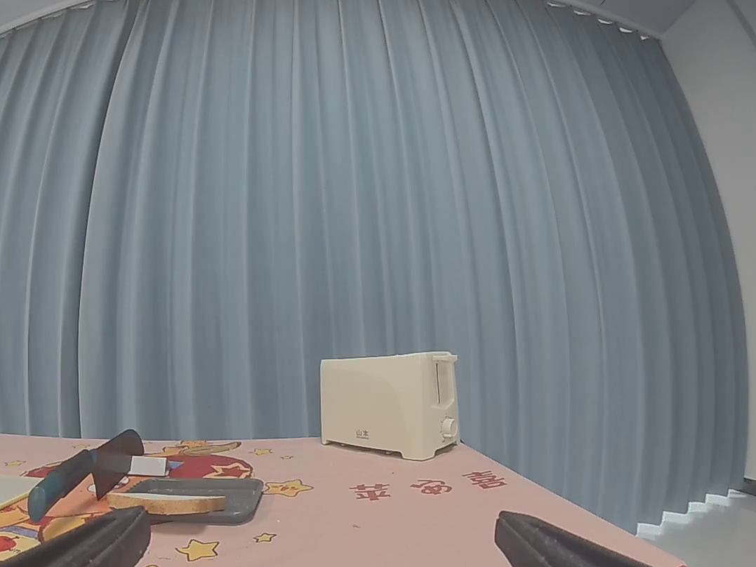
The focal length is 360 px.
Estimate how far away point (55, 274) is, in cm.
118.7
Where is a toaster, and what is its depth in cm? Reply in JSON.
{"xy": [379, 402], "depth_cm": 56.5}
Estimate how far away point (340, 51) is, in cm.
132.2
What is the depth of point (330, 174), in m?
1.279
